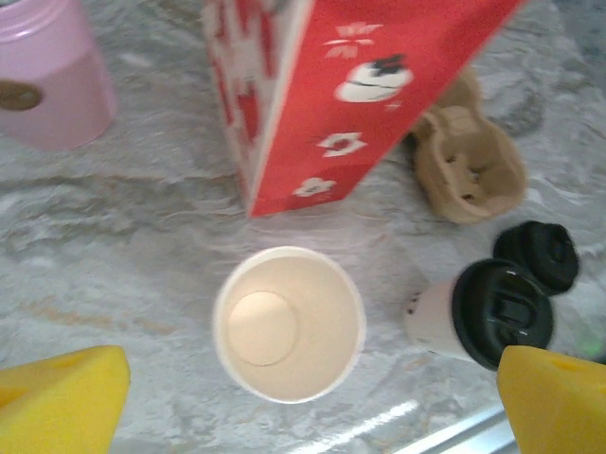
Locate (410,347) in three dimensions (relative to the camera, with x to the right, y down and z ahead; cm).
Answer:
(10.5, 12.3, 37.9)

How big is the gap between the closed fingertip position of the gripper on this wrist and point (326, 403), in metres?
0.280

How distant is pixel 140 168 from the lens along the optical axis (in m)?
0.359

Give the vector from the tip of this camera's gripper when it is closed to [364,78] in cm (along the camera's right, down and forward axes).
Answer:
(2.9, -11.4, 10.4)

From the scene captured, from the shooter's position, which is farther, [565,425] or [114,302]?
[114,302]

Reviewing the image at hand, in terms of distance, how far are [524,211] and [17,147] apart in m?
0.561

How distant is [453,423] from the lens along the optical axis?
0.368 m

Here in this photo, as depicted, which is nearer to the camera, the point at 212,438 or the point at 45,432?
the point at 45,432

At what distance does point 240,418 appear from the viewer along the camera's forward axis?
320 millimetres

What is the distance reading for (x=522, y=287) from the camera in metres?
0.286

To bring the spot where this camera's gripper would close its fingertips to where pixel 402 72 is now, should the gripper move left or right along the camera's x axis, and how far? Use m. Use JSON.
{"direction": "right", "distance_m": 0.051}

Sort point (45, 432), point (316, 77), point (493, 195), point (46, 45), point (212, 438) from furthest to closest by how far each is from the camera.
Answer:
1. point (493, 195)
2. point (212, 438)
3. point (46, 45)
4. point (316, 77)
5. point (45, 432)

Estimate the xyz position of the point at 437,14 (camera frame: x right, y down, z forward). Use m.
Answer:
(0.058, -0.095, 0.164)

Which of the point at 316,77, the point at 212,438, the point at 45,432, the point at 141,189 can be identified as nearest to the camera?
the point at 45,432

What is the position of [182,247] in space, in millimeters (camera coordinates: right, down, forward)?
(-118, 19, 349)

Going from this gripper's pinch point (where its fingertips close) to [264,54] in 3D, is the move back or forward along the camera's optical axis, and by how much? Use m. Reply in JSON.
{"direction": "forward", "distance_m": 0.099}

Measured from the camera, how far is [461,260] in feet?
1.396

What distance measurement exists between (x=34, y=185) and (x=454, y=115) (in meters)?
0.412

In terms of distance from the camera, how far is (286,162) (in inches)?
10.64

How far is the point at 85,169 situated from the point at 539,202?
0.529 m

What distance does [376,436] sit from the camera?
0.345 metres

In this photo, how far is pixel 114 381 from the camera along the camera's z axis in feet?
0.286

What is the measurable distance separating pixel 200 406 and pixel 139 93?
31.0cm

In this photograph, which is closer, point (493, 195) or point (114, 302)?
point (114, 302)

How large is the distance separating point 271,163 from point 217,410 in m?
0.216

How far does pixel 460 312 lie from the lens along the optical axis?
282 millimetres

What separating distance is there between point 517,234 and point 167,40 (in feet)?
1.470
